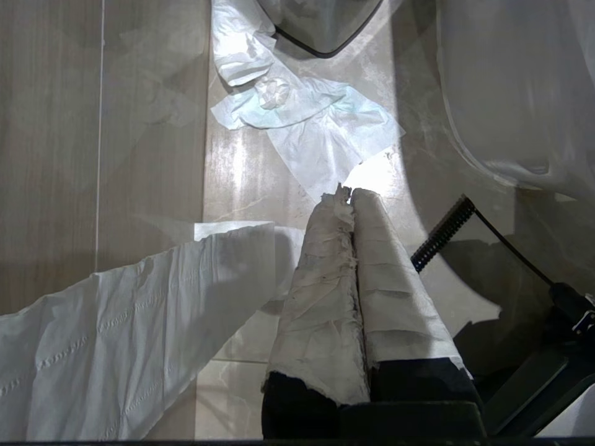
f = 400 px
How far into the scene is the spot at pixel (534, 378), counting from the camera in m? 0.395
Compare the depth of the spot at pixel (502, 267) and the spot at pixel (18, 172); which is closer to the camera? spot at pixel (18, 172)
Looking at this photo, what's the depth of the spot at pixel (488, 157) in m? 0.547
